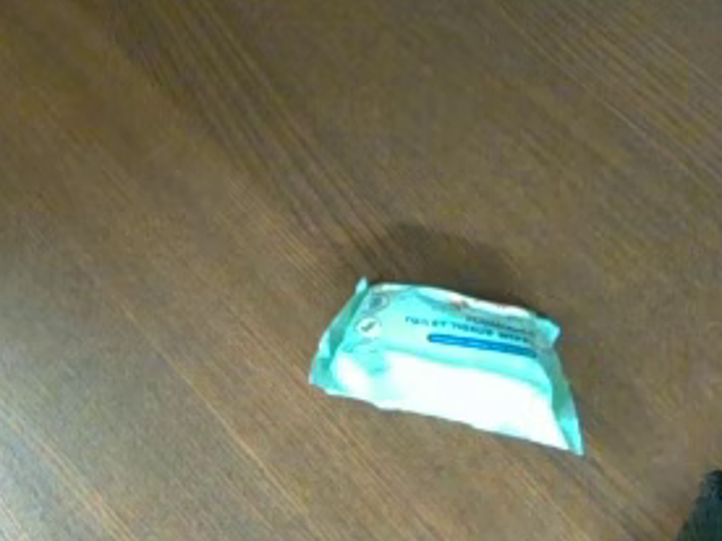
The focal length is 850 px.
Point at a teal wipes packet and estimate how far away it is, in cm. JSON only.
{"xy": [440, 354], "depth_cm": 39.0}
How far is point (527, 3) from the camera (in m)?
0.490
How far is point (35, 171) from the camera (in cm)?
49.0
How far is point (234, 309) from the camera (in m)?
0.455
